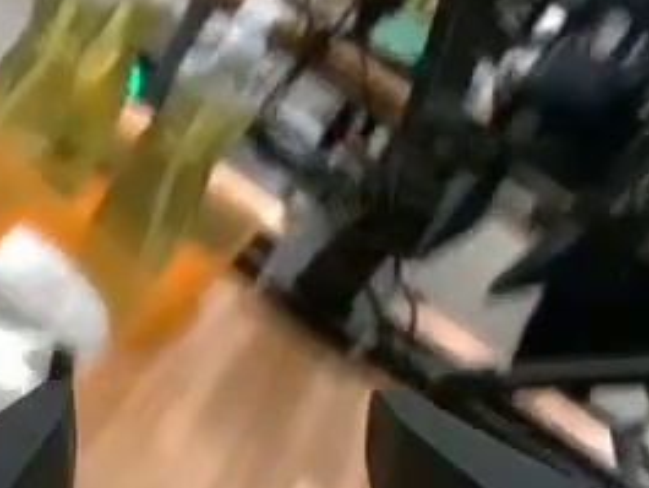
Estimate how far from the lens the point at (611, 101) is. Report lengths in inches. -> 18.6 inches
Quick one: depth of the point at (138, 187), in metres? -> 0.556 metres
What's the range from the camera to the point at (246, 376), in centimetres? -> 63.4 centimetres
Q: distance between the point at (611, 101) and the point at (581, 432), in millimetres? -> 483 millimetres
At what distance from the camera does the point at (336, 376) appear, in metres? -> 0.712 metres
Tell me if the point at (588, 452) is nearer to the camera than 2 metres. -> Yes
